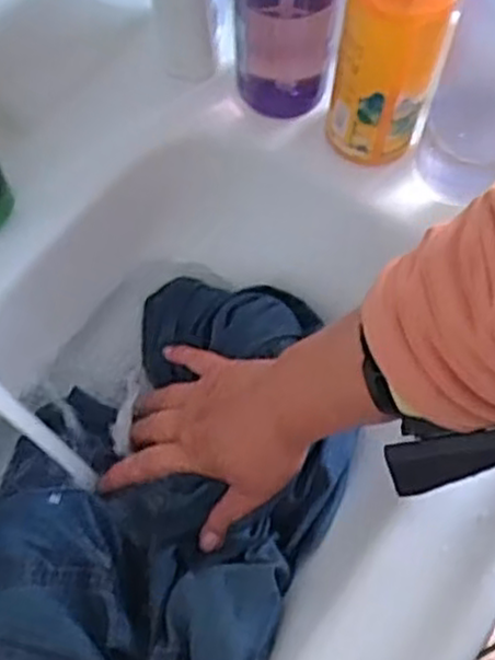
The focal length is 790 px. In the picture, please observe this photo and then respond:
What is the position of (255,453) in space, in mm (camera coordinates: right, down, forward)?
(6, 72, 468)

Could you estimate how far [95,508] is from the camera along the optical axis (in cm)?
50.9

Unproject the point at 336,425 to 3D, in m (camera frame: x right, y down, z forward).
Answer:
(0.050, 0.052, 0.441)

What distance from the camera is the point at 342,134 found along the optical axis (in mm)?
534

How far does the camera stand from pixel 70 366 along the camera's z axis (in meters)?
0.590

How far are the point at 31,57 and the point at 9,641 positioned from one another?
1.207 ft

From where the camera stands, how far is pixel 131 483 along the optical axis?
1.757 feet

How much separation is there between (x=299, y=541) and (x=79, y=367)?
0.683 ft

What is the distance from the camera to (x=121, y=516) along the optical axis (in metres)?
0.529

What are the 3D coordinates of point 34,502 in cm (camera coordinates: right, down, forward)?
(-12.9, 10.4, 49.3)

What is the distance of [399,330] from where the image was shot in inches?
15.13

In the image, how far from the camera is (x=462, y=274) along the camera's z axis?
34.4 centimetres

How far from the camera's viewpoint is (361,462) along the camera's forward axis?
49.7 cm

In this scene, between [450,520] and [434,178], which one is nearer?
[450,520]

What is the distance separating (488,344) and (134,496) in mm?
281

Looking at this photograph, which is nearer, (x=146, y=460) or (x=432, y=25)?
(x=432, y=25)

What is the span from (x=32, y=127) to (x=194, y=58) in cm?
12.4

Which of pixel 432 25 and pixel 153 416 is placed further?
pixel 153 416

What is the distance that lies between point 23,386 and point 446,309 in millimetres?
361

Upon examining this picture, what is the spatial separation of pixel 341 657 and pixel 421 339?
195 mm

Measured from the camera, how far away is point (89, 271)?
1.991 ft
